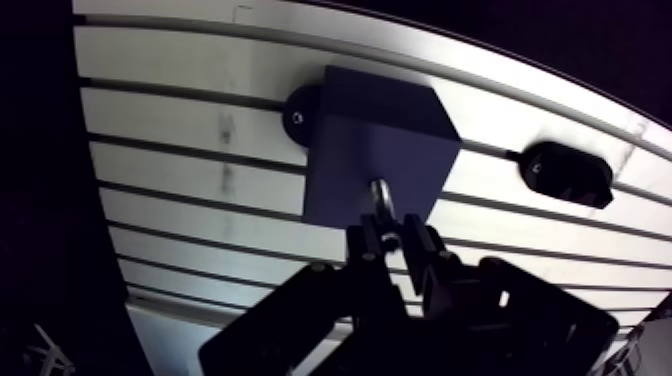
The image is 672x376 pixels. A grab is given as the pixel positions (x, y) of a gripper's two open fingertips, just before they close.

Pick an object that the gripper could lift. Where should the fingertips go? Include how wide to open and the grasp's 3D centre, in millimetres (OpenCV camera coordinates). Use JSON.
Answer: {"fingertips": [[571, 206], [583, 134]], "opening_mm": 76, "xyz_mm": [217, -16, 272]}

